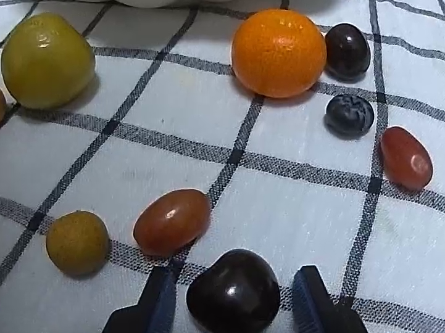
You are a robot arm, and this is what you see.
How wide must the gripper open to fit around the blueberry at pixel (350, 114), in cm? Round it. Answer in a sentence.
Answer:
The blueberry at pixel (350, 114) is roughly 2 cm across.
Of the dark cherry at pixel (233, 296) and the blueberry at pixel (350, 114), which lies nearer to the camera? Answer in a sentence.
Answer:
Of the dark cherry at pixel (233, 296) and the blueberry at pixel (350, 114), the one in front from the camera's view is the dark cherry.
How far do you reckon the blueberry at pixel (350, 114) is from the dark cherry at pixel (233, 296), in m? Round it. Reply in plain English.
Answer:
Straight-line distance, the blueberry at pixel (350, 114) to the dark cherry at pixel (233, 296): 0.09 m.
